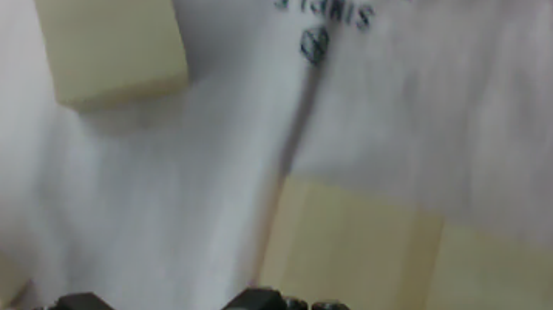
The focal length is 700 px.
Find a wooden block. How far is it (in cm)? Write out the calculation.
Location: (113, 45)
Opposite edges: (45, 42), (173, 13)
Size in the image = √((173 − 45)² + (42 − 13)²) = 131 px
True size ≈ 5.6 cm
Distance from the camera = focal length × true size ÷ size in the image = 700 × 5.6 ÷ 131 = 29.9 cm
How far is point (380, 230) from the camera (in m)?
0.29
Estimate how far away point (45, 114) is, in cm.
35.2
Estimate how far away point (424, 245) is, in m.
0.29
